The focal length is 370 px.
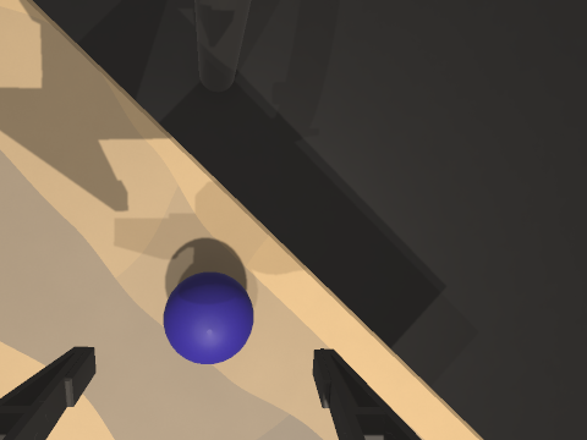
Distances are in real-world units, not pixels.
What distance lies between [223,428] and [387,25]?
1.094 m

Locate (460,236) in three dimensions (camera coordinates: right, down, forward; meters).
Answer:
(0.468, 0.048, 1.113)

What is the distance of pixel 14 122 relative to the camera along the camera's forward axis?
0.158 m

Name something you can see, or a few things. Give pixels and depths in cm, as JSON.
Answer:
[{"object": "ball", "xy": [208, 318], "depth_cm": 14.4}]

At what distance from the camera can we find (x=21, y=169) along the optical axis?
0.525 ft

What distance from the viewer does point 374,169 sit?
3.430 ft

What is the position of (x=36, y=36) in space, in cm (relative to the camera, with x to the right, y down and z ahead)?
(-11.8, -8.4, 15.9)

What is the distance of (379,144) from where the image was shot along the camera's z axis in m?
1.045

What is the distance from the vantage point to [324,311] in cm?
19.7

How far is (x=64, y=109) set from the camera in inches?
6.42

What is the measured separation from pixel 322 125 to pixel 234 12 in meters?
0.483

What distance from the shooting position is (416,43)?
3.467 feet

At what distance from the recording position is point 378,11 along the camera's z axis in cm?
102.8

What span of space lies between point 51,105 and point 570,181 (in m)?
1.377
